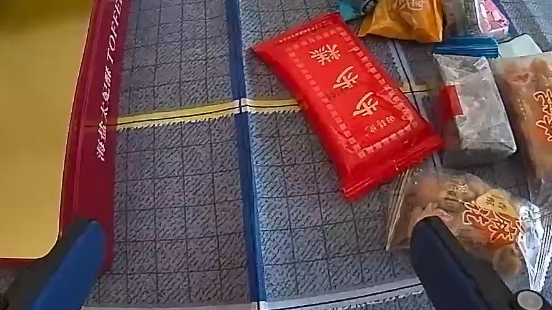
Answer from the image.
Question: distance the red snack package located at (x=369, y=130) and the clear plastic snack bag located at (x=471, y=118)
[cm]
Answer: 5.5 cm

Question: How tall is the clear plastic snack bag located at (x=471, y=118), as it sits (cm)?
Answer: 2.6 cm

